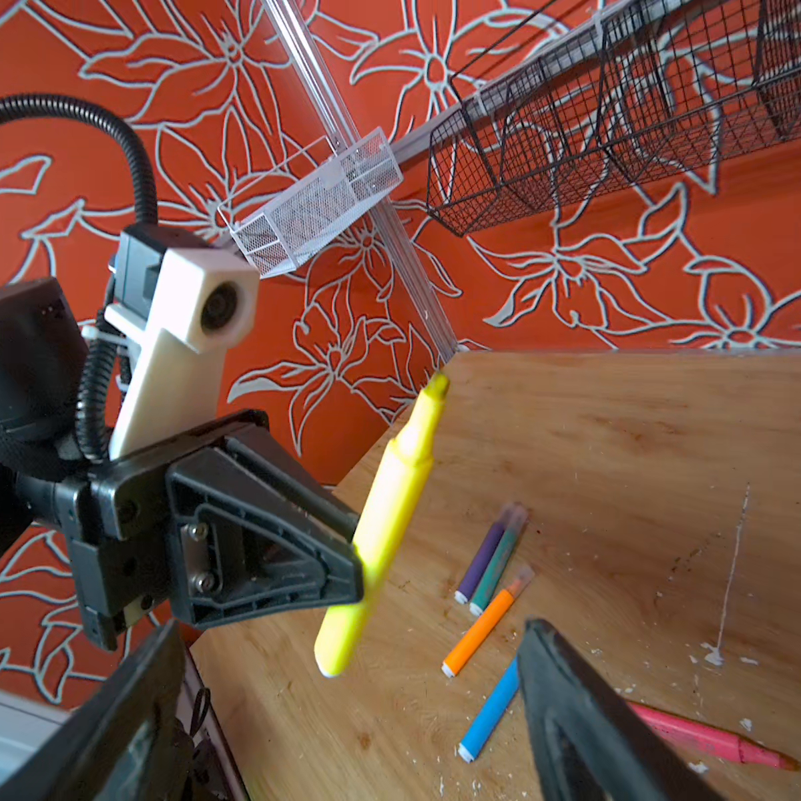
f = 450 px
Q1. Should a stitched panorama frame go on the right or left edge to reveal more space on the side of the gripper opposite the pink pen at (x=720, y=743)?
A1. Left

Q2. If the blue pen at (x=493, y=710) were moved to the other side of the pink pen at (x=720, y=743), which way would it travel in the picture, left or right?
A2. Right

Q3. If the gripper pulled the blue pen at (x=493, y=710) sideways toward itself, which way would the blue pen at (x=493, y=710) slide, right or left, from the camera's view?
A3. Left

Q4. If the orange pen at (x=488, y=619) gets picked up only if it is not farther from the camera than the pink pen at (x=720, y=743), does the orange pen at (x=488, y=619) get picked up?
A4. No

